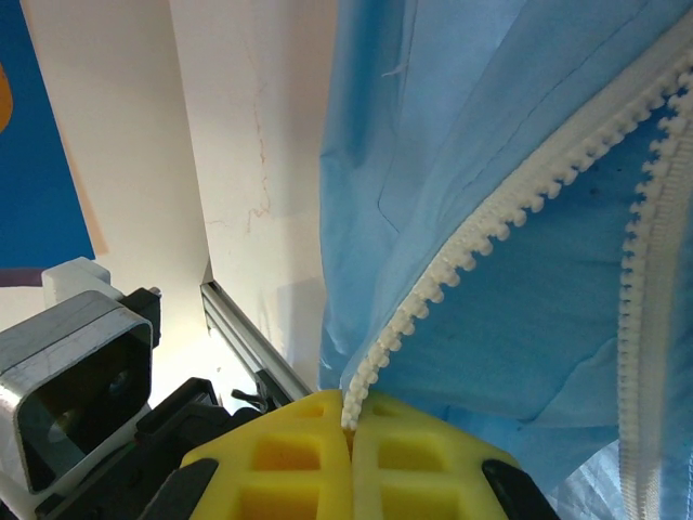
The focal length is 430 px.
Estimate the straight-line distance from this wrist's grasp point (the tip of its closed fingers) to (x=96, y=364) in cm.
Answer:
7.9

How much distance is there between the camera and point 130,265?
0.571m

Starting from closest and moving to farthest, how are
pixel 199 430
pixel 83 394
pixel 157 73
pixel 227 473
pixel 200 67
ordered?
pixel 227 473
pixel 83 394
pixel 199 430
pixel 200 67
pixel 157 73

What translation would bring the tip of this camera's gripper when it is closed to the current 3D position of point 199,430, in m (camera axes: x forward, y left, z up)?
(0.068, 0.057, -0.032)

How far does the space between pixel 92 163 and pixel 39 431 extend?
1.521 ft

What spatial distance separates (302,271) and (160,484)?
19.2 cm

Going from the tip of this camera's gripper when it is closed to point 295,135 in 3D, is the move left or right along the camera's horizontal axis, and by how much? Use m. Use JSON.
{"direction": "left", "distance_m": 0.034}

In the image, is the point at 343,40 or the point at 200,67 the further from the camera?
the point at 200,67

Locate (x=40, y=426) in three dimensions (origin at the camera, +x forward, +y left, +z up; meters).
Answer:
(0.125, 0.090, -0.049)

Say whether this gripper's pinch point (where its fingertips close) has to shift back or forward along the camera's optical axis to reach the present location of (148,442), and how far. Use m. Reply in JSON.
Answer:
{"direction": "forward", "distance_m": 0.061}

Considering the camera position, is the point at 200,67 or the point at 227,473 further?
the point at 200,67

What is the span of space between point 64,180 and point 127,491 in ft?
1.532

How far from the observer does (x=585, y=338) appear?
12.2 centimetres

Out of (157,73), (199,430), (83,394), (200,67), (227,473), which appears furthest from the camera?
(157,73)

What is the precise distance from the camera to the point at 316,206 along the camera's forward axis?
0.281 metres

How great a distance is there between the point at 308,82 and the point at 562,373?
0.208 meters

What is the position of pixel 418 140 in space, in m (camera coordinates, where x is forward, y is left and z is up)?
(0.169, -0.029, 0.047)

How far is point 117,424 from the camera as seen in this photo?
15.4cm

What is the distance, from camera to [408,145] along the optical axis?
0.571 ft

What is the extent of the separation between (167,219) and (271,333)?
257mm

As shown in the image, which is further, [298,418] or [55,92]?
[55,92]

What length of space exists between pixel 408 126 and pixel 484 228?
4.63 inches

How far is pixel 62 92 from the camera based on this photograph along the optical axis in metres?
0.466

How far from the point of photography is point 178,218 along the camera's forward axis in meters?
0.584

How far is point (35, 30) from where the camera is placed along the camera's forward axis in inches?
17.20

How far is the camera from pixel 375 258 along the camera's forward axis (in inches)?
8.07

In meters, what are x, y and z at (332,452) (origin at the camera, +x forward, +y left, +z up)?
(0.067, 0.002, -0.030)
